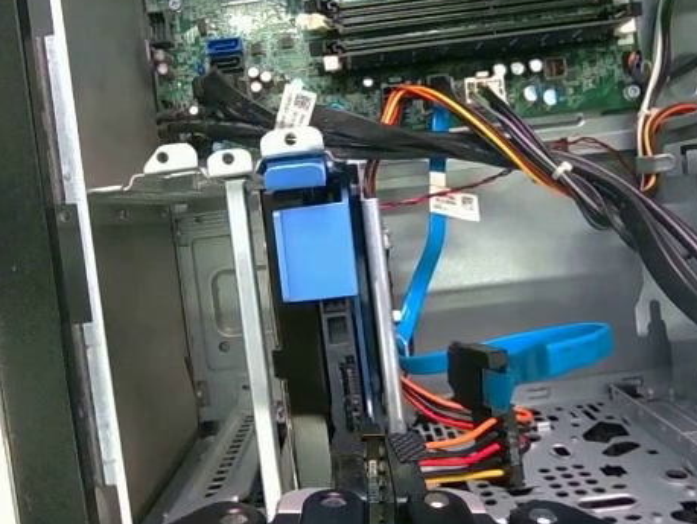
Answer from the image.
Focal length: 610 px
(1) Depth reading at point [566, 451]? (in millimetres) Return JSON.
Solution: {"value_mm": 270}
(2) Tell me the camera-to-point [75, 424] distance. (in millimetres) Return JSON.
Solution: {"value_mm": 158}
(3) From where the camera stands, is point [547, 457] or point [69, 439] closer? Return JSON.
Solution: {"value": "point [69, 439]"}
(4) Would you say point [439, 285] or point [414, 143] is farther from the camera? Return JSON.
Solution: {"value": "point [439, 285]"}
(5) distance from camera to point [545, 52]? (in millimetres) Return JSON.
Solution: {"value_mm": 298}
